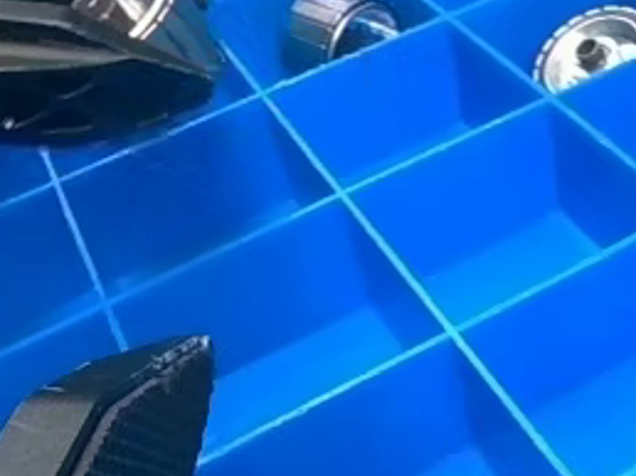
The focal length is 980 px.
**Question:** Of the two, the surface at (181, 176) and the surface at (205, 361), which one is farther back?
(A) the surface at (205, 361)
(B) the surface at (181, 176)
**Answer:** B

**Question:** Which of the surface at (329, 48) and the blue tray at (469, 282) is at the greater distance from the camera?
(A) the surface at (329, 48)
(B) the blue tray at (469, 282)
**Answer:** A

**Question:** At what distance from the camera does the surface at (282, 304) appear?
(A) 233 millimeters
(B) 109 millimeters
**Answer:** A

**Question:** What distance is there between the surface at (181, 176) and the blue tray at (469, 282)?
(A) 40 millimeters
(B) 79 millimeters
(C) 20 millimeters
**Answer:** B

